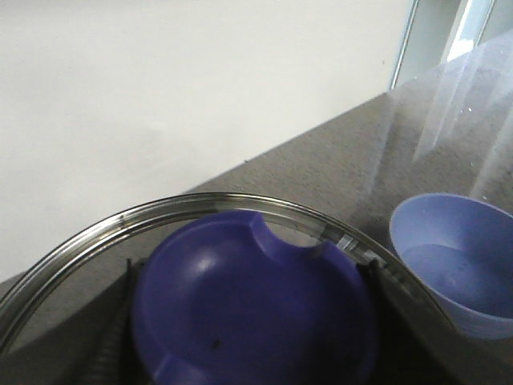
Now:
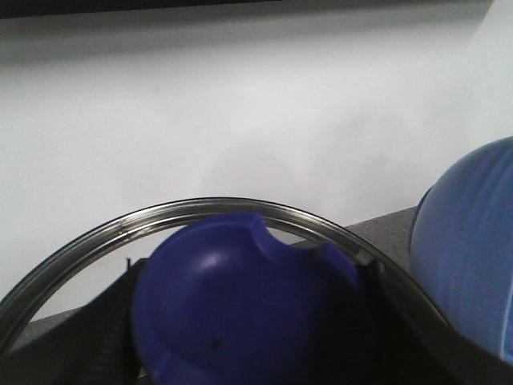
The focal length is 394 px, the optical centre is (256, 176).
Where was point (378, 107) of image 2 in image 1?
[120, 70]
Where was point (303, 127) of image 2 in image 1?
[8, 105]
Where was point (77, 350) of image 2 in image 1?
on the gripper
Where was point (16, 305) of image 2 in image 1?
moved
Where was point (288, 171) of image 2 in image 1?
[10, 167]
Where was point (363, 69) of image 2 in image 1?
[76, 21]
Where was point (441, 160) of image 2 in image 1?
[227, 124]
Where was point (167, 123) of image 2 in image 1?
out of view
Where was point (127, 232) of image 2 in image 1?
moved
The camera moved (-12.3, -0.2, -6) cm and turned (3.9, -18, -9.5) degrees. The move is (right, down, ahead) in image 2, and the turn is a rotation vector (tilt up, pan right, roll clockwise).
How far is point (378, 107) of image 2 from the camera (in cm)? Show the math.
In image 1: (120, 70)
Lens distortion: small
Without the rotation = (120, 70) rotated by (-3.9, 18, 9.5) degrees = (265, 93)
Shift in x = 265 - 378 = -113 px
Pixels from centre = 265 - 256 = 9 px
Depth = (focal length * move right - pixels from centre * move ahead) / shift = (394 * (-12.3) - 9 * (-6)) / (-113) = (-4846.2 - (-54)) / (-113) = -4792.2 / (-113) = 42.4 cm
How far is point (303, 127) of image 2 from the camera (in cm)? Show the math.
In image 1: (8, 105)
Lens distortion: small
Without the rotation = (8, 105) rotated by (-3.9, 18, 9.5) degrees = (168, 114)
Shift in x = 168 - 303 = -135 px
Pixels from centre = 168 - 256 = -88 px
Depth = (focal length * move right - pixels from centre * move ahead) / shift = (394 * (-12.3) - (-88) * (-6)) / (-135) = (-4846.2 - 528) / (-135) = -5374.2 / (-135) = 39.8 cm
